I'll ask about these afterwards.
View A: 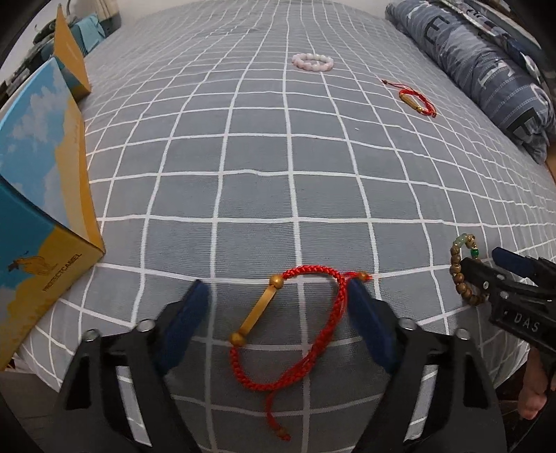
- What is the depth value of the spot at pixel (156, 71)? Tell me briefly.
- About 231 mm.
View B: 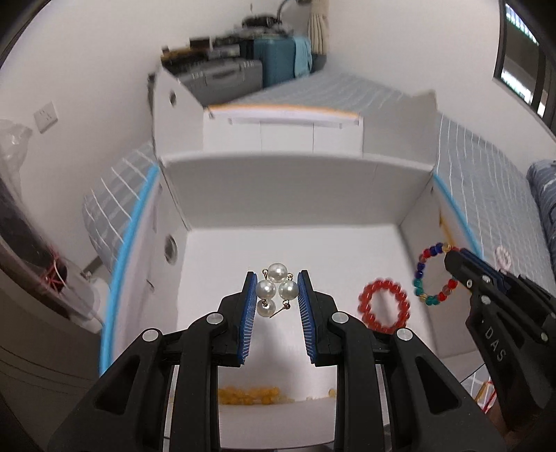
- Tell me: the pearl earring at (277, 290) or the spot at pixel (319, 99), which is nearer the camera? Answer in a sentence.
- The pearl earring at (277, 290) is closest.
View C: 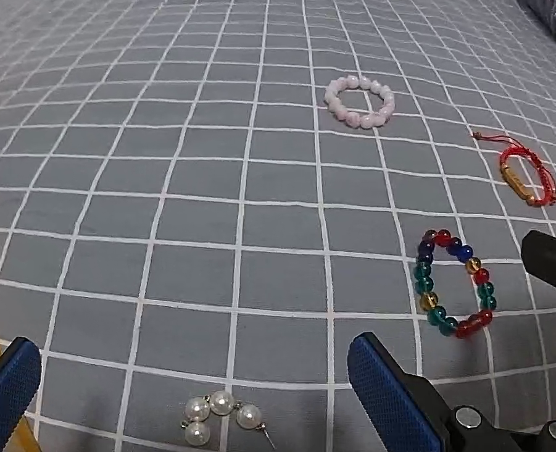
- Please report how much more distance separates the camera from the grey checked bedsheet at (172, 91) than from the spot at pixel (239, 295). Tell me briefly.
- 113 mm.
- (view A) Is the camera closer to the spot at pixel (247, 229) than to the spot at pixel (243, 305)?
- no
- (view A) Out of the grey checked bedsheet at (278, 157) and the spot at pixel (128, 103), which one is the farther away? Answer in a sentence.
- The spot at pixel (128, 103) is deeper.
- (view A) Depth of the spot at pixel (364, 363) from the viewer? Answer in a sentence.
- It's roughly 90 mm from the lens.
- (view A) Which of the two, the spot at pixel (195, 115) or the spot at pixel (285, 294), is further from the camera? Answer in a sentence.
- The spot at pixel (195, 115) is further.
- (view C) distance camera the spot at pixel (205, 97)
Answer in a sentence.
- It's roughly 305 mm from the lens.
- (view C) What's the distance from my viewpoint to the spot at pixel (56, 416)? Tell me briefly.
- Roughly 148 mm from the viewpoint.
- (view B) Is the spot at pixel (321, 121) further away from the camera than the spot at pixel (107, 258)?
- yes
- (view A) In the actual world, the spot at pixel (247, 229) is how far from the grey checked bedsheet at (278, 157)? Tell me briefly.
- About 61 mm apart.
